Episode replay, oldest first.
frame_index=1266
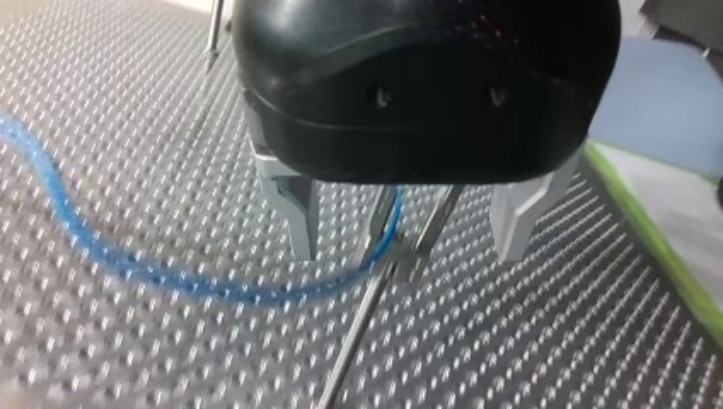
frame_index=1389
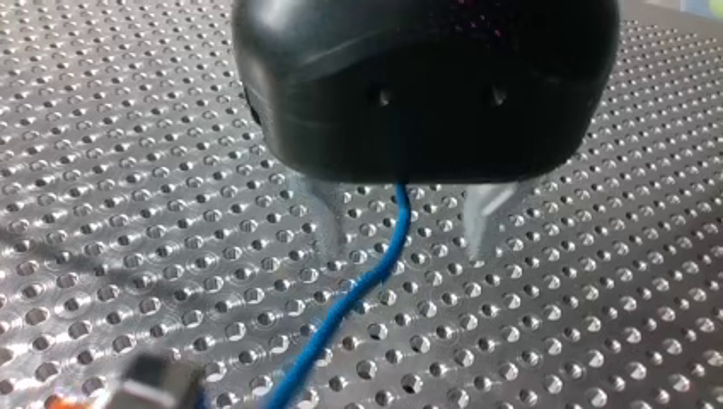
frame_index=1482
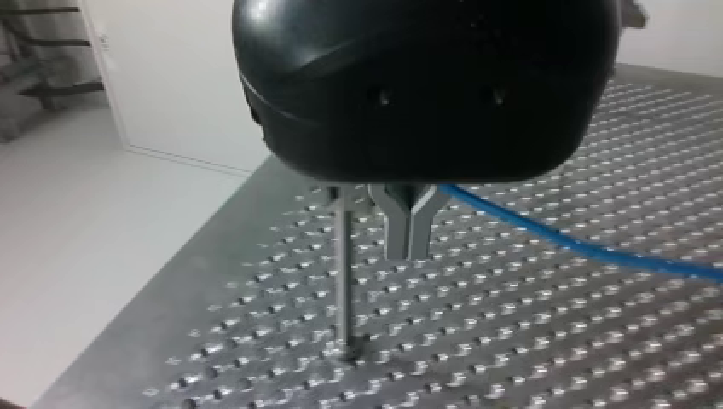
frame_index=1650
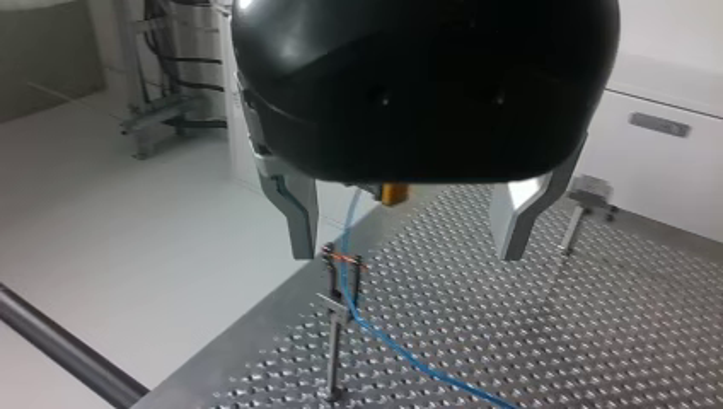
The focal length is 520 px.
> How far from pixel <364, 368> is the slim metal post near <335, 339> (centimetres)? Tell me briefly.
Roughly 8.5 cm in a straight line.
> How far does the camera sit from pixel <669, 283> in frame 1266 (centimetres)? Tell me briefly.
54.7 cm or so.
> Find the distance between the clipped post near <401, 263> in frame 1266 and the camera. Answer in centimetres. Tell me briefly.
About 22.9 cm.
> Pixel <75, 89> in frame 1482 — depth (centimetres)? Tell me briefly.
The camera is 188.0 cm from pixel <75, 89> in frame 1482.
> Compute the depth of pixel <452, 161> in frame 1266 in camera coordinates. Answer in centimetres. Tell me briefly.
Estimated at 9.1 cm.
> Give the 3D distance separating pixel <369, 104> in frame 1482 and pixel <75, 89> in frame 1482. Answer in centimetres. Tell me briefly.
Around 212.7 cm.
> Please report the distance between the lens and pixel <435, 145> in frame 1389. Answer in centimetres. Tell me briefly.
That's 8.8 cm.
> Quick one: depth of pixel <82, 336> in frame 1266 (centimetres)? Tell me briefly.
Around 28.3 cm.
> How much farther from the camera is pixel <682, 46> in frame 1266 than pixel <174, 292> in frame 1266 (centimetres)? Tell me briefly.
Around 105.0 cm, I think.
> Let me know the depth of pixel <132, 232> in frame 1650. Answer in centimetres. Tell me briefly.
176.5 cm.
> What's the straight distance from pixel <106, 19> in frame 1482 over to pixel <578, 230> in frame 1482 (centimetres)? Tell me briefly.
They're about 146.9 cm apart.
